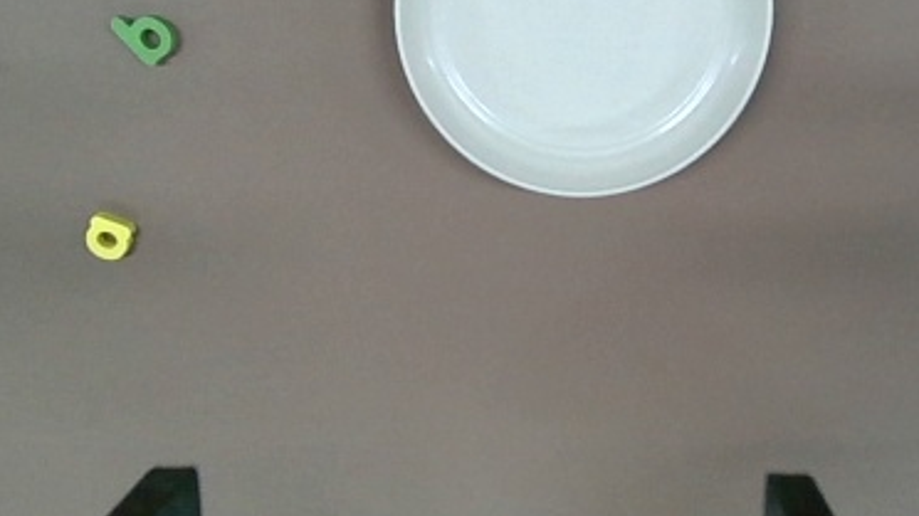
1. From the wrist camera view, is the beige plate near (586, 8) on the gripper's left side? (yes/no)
no
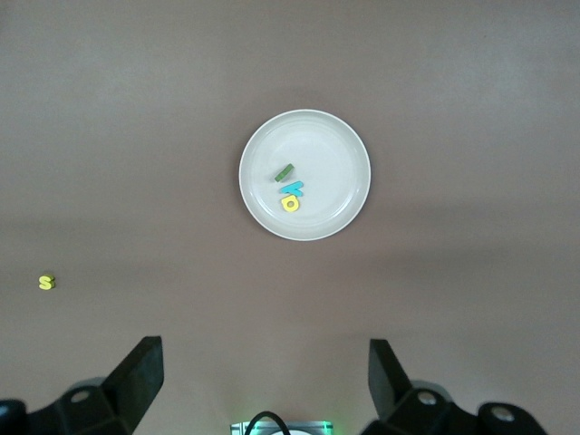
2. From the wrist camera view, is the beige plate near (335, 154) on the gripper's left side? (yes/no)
no
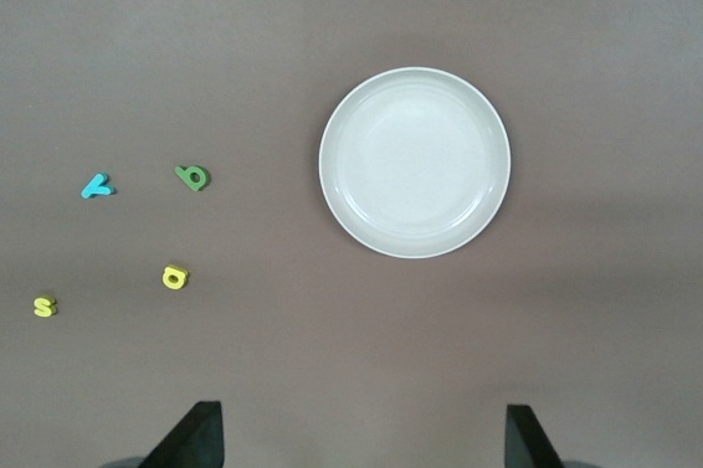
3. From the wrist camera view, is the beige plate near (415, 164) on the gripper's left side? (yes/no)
no
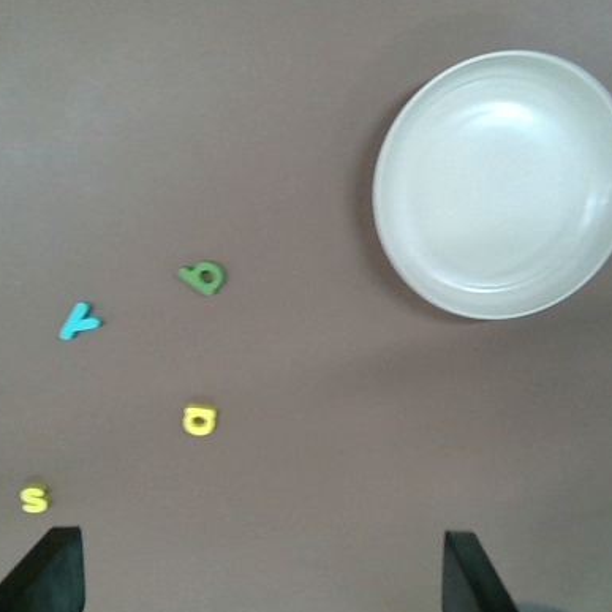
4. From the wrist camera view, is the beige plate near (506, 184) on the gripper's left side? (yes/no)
no
